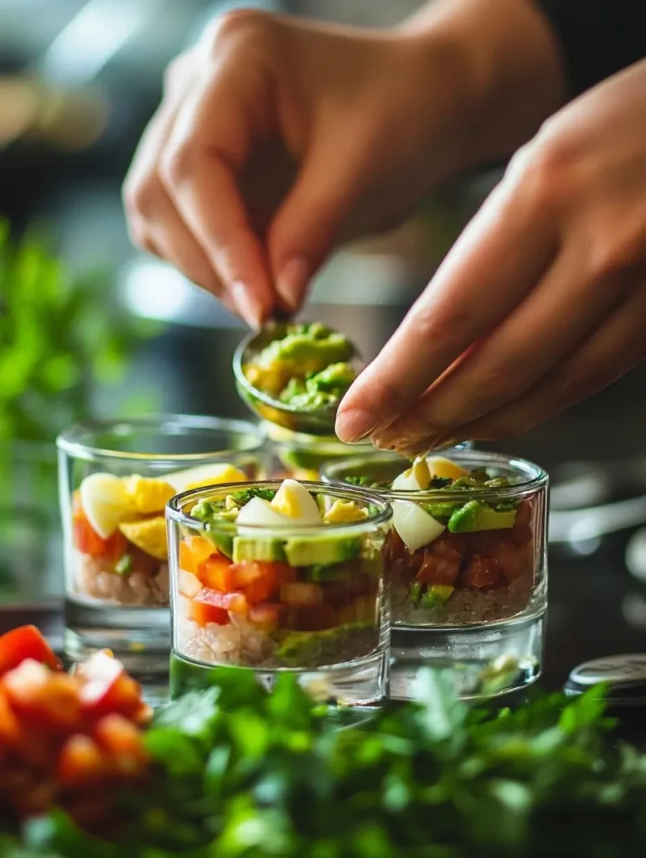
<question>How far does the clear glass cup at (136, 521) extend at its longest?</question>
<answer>Around 85mm long.</answer>
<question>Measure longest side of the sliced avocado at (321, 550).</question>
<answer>About 21mm.</answer>
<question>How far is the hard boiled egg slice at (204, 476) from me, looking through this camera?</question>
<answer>Depth: 622mm.</answer>
